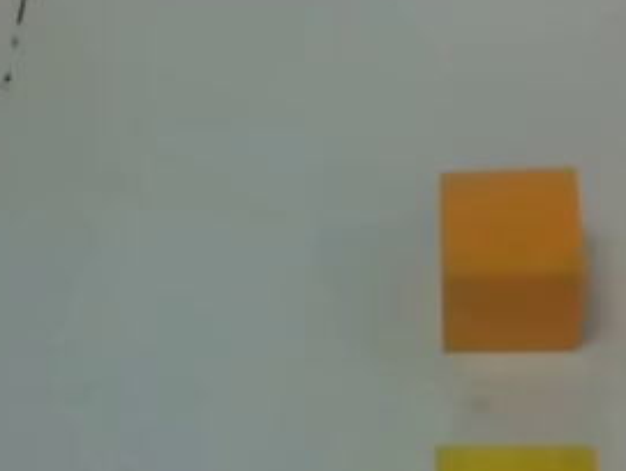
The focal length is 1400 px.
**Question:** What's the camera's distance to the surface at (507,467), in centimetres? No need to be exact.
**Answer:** 37 centimetres

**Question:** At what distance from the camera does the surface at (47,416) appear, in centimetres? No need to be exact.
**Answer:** 44 centimetres

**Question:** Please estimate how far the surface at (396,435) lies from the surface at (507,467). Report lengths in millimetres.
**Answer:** 61 millimetres

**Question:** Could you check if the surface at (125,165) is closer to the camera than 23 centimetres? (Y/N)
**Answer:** N

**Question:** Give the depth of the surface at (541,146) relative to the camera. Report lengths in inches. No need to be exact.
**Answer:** 20 inches

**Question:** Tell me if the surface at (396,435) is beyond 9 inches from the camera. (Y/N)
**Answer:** Y

